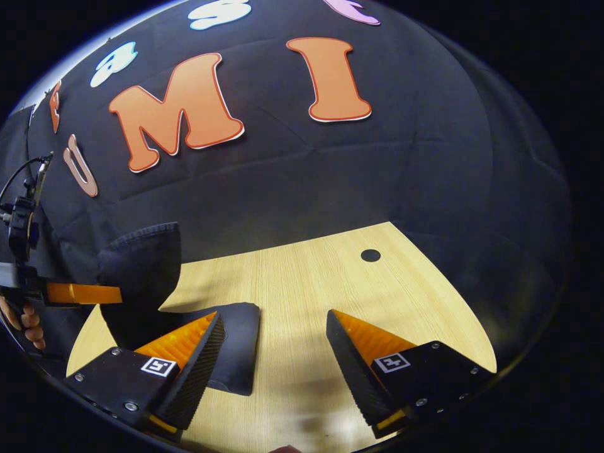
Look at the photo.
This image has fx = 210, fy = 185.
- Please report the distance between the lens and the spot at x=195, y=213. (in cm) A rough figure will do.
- about 50cm
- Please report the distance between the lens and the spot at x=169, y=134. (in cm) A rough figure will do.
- about 35cm
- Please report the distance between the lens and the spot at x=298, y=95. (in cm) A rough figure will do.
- about 36cm
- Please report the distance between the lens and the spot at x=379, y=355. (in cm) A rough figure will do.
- about 8cm
